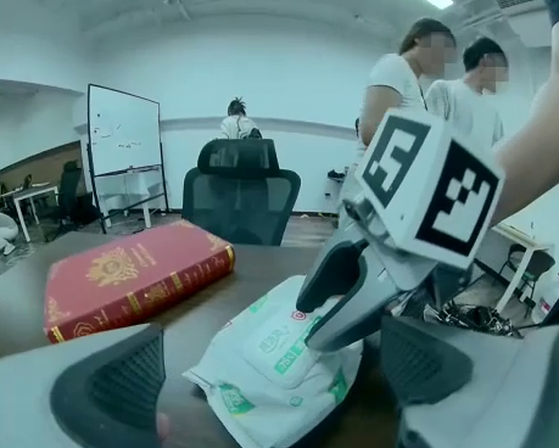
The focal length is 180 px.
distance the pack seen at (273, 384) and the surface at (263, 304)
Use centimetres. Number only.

9.2

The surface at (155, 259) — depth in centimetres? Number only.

24.2

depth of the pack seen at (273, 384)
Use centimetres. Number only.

11.8

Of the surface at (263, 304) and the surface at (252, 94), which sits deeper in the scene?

surface at (252, 94)

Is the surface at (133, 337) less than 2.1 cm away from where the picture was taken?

no

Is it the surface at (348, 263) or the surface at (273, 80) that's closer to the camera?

surface at (348, 263)

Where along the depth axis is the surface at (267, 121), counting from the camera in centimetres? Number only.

246.7

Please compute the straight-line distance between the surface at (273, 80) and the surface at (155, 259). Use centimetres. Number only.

288.8

